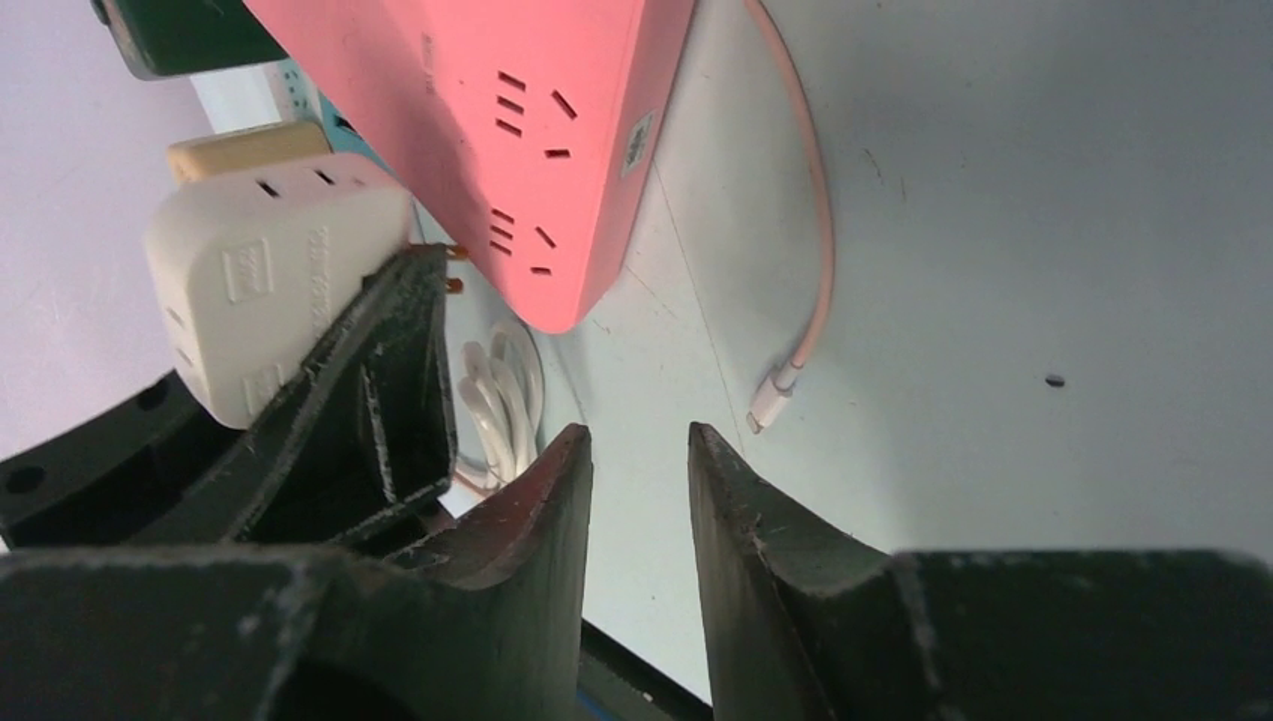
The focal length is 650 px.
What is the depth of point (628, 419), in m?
0.253
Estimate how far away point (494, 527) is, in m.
0.086
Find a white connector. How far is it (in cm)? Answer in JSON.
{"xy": [272, 236], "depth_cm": 13.5}
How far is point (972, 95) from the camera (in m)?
0.114
